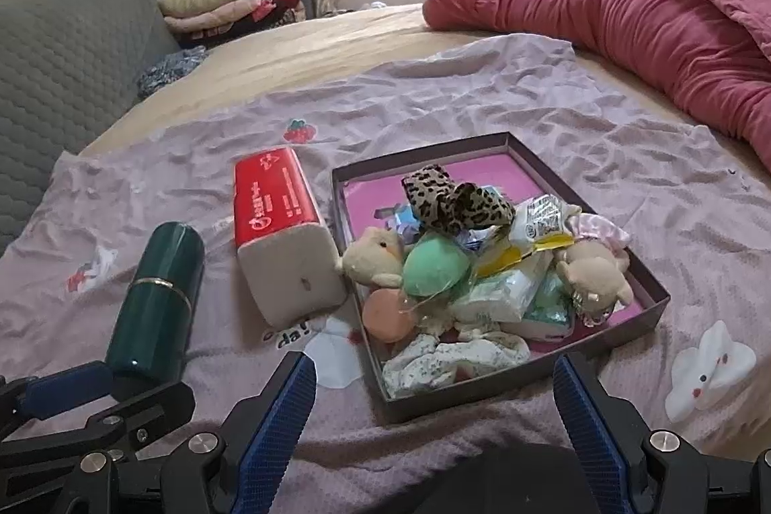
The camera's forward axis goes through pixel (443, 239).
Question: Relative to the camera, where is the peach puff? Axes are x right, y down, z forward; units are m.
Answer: (-0.035, 0.048, 0.288)

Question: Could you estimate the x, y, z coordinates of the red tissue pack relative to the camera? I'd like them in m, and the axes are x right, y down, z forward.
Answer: (-0.119, -0.017, 0.299)

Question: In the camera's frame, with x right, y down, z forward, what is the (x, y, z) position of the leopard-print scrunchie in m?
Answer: (0.012, -0.030, 0.277)

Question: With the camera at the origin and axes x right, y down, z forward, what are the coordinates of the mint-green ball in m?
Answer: (-0.002, 0.013, 0.287)

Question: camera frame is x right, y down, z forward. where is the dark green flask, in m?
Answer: (-0.240, 0.050, 0.292)

